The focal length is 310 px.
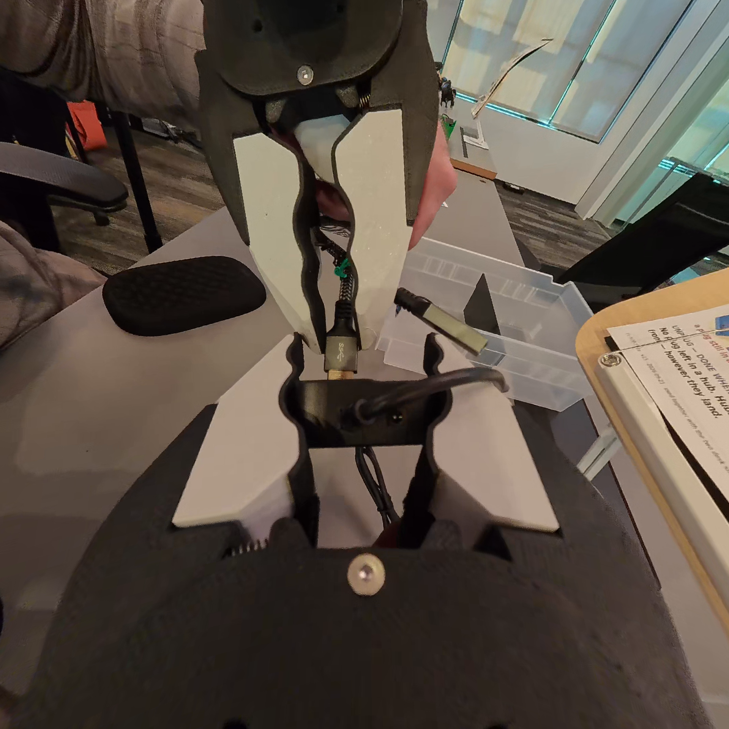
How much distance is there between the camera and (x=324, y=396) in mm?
96

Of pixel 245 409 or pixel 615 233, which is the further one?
pixel 615 233

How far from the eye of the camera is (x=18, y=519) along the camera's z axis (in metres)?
0.22

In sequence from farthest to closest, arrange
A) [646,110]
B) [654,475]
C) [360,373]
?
[646,110] → [360,373] → [654,475]

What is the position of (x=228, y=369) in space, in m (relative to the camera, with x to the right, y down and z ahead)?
(-0.158, 0.006, 0.355)

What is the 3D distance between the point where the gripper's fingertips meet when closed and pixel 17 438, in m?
0.32

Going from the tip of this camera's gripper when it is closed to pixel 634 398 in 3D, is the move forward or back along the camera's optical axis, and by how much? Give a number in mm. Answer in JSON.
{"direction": "forward", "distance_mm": 41}

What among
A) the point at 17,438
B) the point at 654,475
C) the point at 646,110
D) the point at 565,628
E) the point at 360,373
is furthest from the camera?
the point at 646,110

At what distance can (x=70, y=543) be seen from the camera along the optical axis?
221mm

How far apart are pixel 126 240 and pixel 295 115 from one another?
1974 millimetres

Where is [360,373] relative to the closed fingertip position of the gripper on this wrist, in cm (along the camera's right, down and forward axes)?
(-0.6, 2.6, 24.5)

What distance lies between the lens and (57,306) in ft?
1.23

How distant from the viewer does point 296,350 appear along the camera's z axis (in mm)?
119

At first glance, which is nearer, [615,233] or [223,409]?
[223,409]

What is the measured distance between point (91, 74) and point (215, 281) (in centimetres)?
21.2

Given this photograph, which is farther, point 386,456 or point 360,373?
point 360,373

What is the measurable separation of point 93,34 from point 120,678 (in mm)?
405

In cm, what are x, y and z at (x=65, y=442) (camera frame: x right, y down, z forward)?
(-25.8, 6.7, 26.4)

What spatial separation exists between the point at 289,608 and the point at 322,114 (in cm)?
16.3

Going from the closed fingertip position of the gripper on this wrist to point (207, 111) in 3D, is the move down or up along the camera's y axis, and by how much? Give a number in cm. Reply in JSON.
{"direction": "up", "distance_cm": 8.5}

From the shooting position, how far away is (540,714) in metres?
0.04

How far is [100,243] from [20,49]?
66.47 inches

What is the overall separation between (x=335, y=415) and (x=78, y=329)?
402 mm

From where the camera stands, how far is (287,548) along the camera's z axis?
0.174 ft

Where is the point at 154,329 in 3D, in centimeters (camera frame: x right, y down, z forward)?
(-24.4, -4.0, 35.6)

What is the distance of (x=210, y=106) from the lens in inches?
4.75

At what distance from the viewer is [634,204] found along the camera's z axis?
4.05 metres
